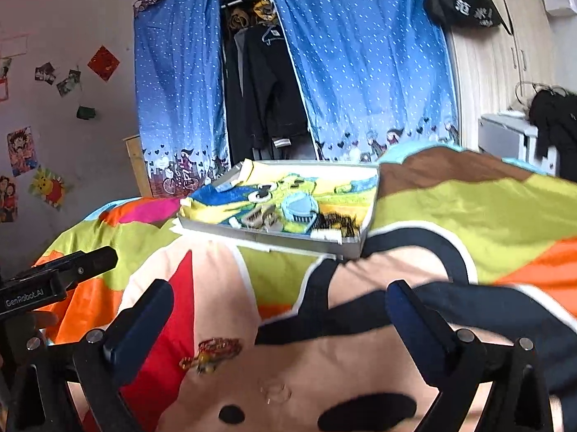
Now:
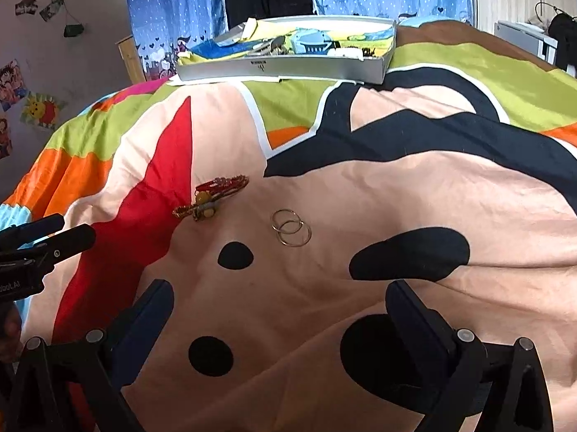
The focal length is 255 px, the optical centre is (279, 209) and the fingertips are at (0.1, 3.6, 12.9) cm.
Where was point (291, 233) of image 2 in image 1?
[275, 393]
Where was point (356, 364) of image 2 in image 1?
out of view
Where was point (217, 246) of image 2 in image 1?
[217, 403]
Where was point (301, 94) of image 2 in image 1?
[288, 270]
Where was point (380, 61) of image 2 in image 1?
[358, 238]
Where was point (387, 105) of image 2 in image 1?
[361, 285]
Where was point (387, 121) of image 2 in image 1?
[359, 301]
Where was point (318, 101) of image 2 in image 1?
[301, 280]
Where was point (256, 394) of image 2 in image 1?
out of view
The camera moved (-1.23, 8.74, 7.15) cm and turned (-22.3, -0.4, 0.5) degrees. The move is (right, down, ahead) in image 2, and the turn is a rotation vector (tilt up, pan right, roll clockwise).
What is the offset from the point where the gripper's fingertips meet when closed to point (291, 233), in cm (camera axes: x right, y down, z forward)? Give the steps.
Same point in image 1: (275, 393)
Lens distortion: too large to triangulate
Depth ≈ 23.7 cm
Right of the camera = (x - centre x) · depth / focal length = (291 - 279) · 23.7 / 255 = 1.1 cm
Down from the camera = (y - centre y) · depth / focal length = (233 - 209) · 23.7 / 255 = 2.2 cm
Offset = (right, down, depth) - fingertips = (1.1, 2.2, 23.7) - (0.1, 3.6, 12.9) = (1.0, -1.4, 10.8) cm
Is that point where the fingertips would close? no
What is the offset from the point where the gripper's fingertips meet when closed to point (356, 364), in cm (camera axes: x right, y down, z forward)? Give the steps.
Same point in image 1: out of view, so can't triangulate
Depth ≈ 11.4 cm
Right of the camera ≈ 4.1 cm
Down from the camera ≈ 8.3 cm
Offset = (right, down, depth) - fingertips = (4.1, 8.3, 11.4) - (0.1, 3.6, 12.9) = (4.0, 4.7, -1.5) cm
Is that point where the fingertips would close? no
